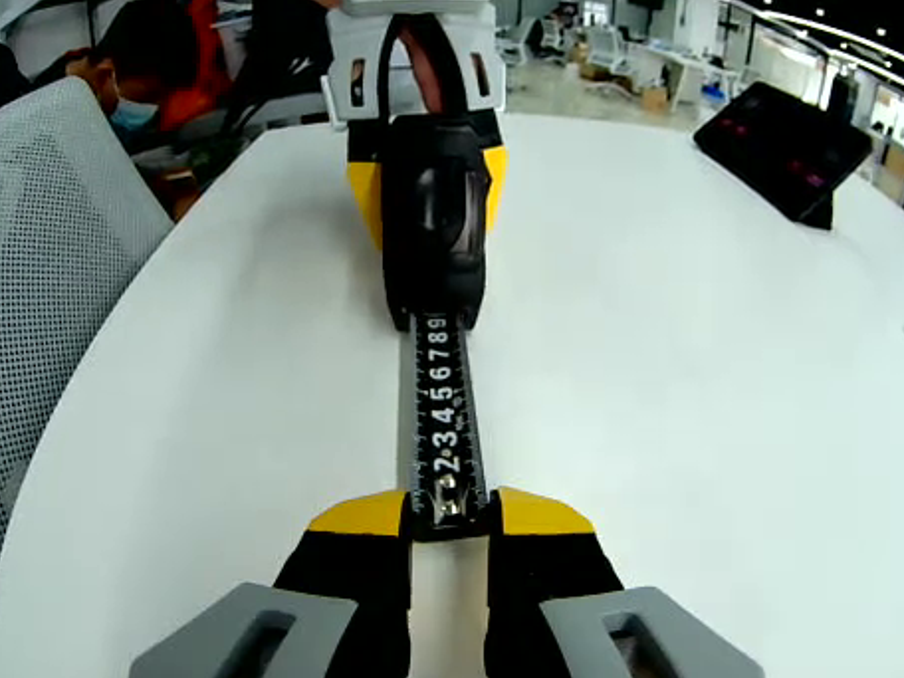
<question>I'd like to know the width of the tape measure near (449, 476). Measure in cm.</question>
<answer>2.1 cm.</answer>
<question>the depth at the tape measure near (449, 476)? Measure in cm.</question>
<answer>11.9 cm.</answer>
